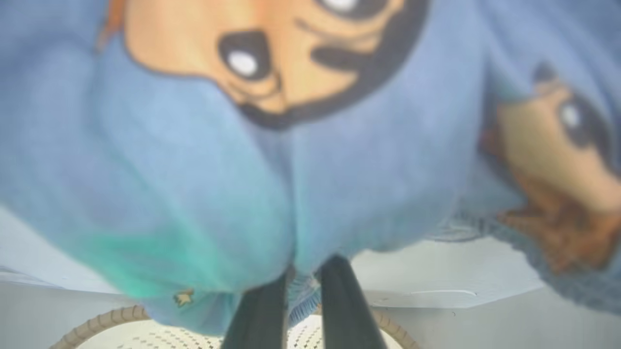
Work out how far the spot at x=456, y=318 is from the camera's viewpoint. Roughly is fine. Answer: It's 31 centimeters away.
